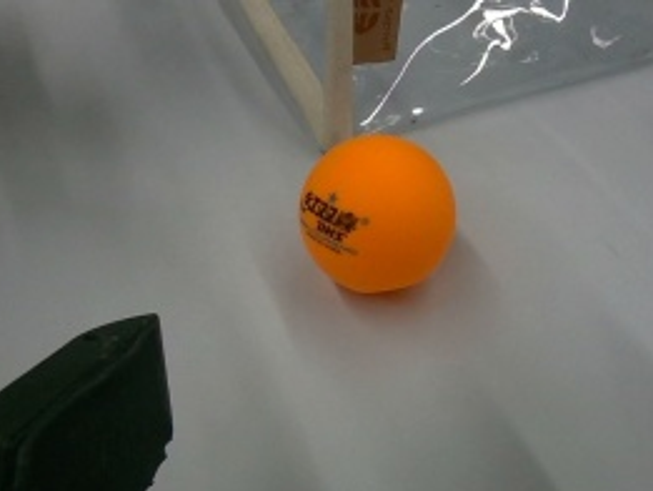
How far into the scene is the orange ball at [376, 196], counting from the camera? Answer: 0.122 meters.
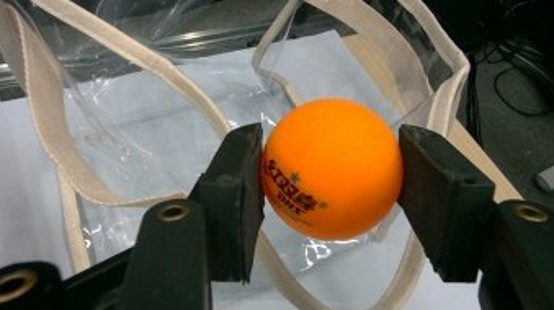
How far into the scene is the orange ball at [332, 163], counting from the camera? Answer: 0.073 meters.
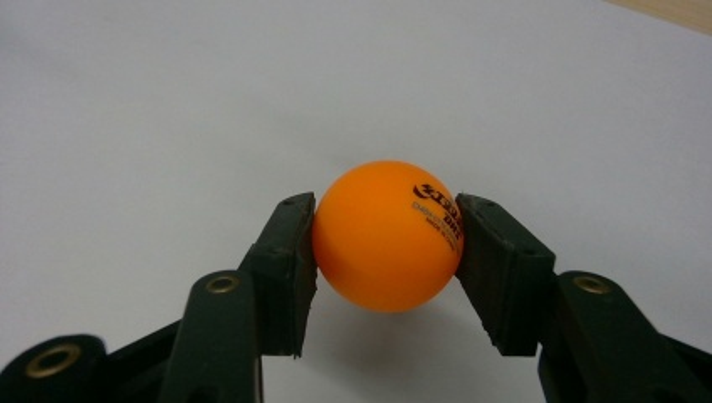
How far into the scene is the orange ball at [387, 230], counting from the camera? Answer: 0.078 meters.
